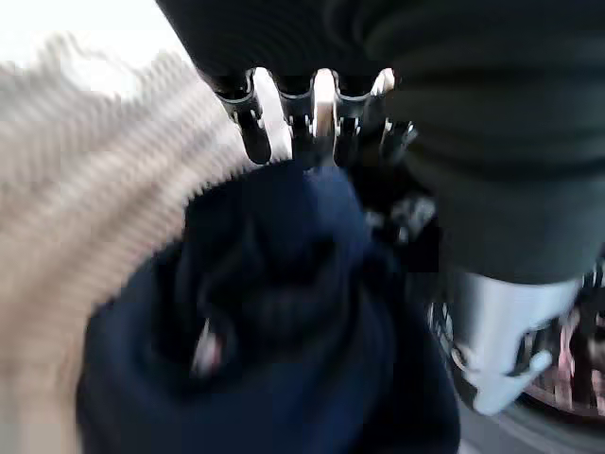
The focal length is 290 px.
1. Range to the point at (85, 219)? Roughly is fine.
roughly 15 cm
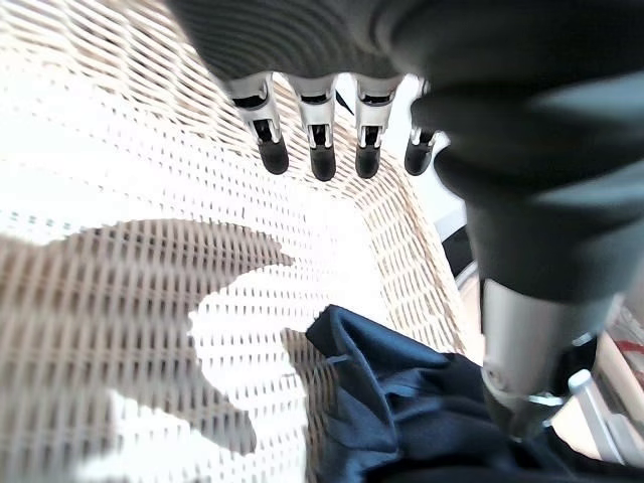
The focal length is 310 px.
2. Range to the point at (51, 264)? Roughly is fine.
roughly 13 cm
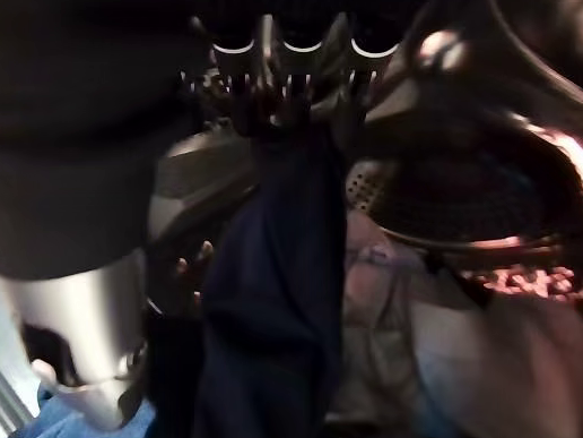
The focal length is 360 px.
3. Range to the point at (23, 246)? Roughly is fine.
roughly 5 cm
